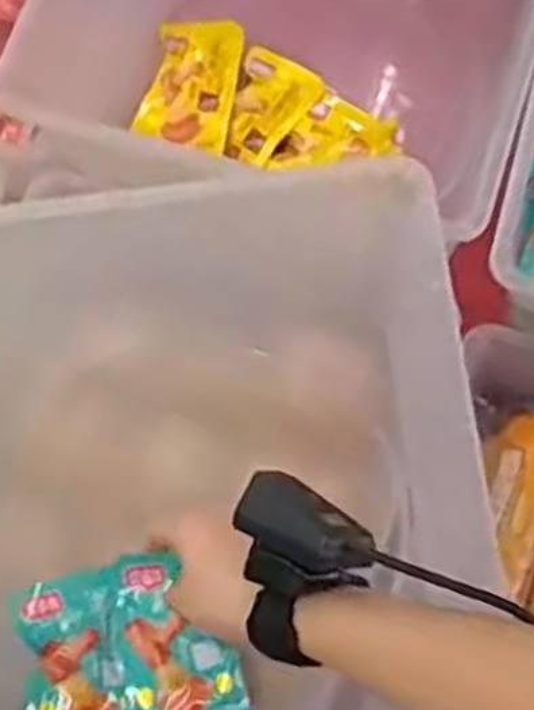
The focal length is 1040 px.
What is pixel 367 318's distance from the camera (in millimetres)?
637

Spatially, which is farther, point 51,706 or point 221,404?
point 221,404

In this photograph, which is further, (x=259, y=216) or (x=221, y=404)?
(x=221, y=404)

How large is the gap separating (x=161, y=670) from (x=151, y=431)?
159 millimetres

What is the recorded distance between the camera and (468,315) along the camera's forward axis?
0.65m

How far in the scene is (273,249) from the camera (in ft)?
2.03

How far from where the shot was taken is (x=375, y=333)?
0.64m

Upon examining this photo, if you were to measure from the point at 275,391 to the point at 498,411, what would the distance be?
173 mm

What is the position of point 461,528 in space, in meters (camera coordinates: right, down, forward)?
(0.114, 0.101, 0.593)

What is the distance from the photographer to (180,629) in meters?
0.57

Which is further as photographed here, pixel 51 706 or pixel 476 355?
pixel 476 355

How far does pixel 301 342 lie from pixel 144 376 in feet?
0.33

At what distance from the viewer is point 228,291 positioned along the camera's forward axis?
64.1 cm

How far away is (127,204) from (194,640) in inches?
9.50

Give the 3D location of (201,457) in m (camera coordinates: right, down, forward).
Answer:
(-0.042, 0.066, 0.669)

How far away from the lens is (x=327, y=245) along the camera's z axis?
1.999 ft

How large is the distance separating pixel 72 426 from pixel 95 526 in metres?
0.07

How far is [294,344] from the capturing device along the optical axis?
65.4 centimetres

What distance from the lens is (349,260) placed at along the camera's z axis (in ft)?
2.02

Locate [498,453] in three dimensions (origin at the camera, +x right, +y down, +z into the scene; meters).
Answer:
(0.150, 0.063, 0.662)

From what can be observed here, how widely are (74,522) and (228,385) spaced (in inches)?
5.15
